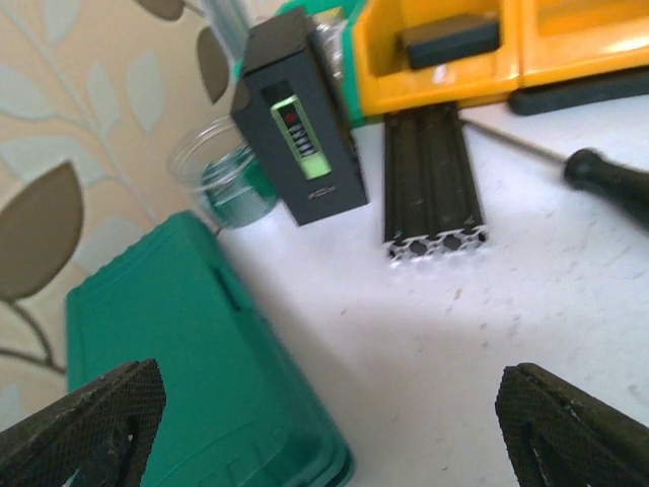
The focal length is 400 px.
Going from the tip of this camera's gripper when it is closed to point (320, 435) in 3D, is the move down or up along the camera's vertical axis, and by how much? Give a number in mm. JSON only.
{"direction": "down", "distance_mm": 43}

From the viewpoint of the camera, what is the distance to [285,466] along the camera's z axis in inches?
5.98

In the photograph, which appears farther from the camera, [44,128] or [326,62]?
[44,128]

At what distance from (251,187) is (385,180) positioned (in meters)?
0.109

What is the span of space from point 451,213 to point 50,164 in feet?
0.975

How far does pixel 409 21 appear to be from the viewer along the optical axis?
41.9 centimetres

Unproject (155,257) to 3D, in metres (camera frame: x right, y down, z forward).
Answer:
(-0.124, 0.006, 0.279)

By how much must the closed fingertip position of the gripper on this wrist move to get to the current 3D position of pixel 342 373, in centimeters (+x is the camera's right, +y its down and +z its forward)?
(0.6, 3.6, 12.3)

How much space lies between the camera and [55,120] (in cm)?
30.6

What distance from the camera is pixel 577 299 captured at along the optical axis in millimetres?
195

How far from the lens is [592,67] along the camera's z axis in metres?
0.259

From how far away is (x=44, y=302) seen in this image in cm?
29.2

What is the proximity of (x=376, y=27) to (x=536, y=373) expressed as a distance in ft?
1.127

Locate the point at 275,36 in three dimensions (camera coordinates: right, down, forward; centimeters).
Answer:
(-3.5, -13.4, 24.9)

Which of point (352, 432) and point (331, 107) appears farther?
point (331, 107)

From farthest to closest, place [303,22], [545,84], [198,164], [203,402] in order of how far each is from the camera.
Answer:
1. [198,164]
2. [545,84]
3. [303,22]
4. [203,402]

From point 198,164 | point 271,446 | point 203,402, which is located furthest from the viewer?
point 198,164

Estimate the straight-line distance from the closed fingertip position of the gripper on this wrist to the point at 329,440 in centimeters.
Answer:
8.0

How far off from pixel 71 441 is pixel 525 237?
9.08 inches

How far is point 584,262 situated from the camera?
20.7 centimetres

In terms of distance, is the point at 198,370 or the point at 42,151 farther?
the point at 42,151

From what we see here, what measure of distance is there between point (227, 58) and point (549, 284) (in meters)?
0.452

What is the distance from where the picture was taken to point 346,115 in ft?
0.968

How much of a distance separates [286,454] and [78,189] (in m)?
0.280

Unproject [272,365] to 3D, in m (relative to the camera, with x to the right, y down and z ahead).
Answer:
(-0.028, 0.056, 0.189)

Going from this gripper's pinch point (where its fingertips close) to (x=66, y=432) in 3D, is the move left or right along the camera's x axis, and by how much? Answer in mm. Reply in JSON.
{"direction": "left", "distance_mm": 43}

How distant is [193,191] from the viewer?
0.321m
